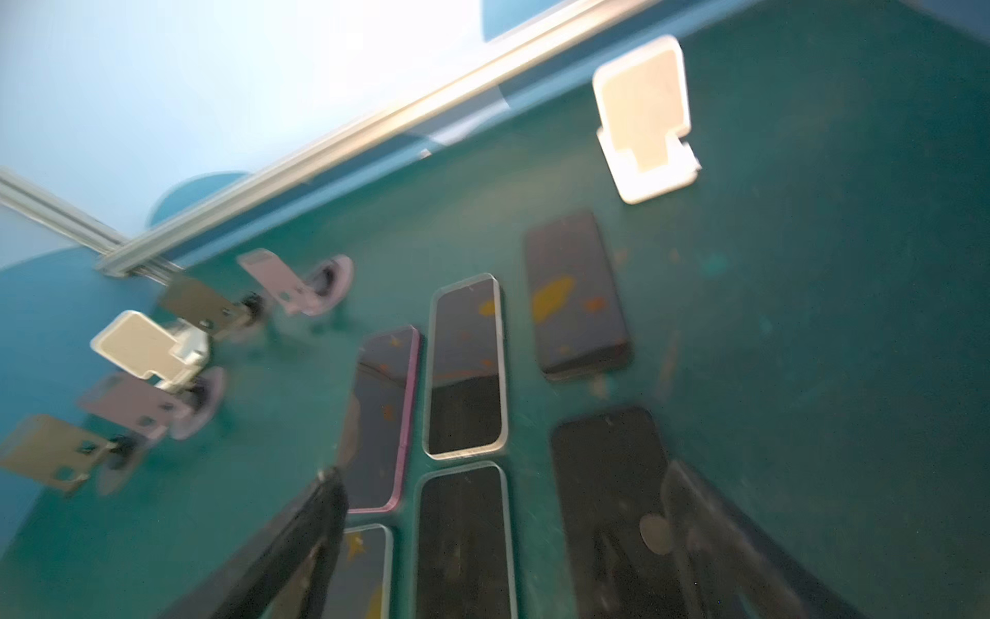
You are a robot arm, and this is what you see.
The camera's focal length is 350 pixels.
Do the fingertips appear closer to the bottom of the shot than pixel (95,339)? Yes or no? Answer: Yes
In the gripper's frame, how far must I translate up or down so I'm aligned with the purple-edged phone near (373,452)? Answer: Down 6.7 in
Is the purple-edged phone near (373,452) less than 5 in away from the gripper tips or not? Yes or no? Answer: No
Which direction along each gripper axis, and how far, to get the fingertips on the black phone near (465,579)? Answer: Left 0.7 in, down 6.6 in, forward 2.2 in
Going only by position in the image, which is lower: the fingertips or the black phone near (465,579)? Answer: The black phone near (465,579)
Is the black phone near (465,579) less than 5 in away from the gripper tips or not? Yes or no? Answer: No
